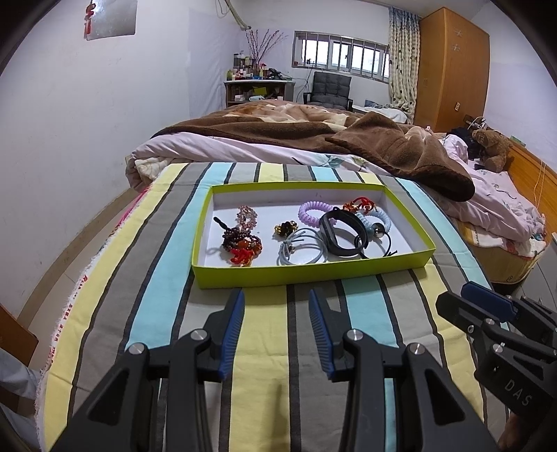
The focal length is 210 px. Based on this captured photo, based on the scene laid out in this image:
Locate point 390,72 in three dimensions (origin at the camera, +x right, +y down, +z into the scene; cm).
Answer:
(134.5, -195.2, 164.9)

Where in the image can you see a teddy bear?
[491,146]

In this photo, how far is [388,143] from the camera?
23.80 inches

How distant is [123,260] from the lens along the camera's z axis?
21.5cm

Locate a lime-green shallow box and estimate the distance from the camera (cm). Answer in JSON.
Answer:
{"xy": [307, 275], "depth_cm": 20.1}

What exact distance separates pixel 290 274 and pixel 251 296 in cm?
4.3

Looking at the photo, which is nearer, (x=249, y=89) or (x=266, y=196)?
(x=266, y=196)

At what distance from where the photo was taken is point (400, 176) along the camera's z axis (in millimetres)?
518

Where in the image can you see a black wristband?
[339,231]

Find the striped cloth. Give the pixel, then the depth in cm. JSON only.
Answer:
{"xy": [251, 376], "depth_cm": 14.2}

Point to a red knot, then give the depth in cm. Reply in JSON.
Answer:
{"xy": [242, 256], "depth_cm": 21.5}

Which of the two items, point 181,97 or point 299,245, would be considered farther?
point 181,97

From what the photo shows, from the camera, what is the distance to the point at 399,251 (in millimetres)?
250

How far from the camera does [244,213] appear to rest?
283 millimetres

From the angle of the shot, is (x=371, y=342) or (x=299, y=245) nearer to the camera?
(x=371, y=342)

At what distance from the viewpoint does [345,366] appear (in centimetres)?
6.4

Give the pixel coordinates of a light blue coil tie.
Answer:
(378,219)

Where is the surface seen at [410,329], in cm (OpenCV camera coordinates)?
(13.5, 9.0, 16.9)

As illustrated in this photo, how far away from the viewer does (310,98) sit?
2.10m

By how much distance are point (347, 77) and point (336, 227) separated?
2.51 m

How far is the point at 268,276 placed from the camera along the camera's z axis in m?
0.20

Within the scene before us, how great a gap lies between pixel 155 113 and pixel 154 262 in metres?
1.54

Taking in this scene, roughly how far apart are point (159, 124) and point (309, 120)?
110.8cm
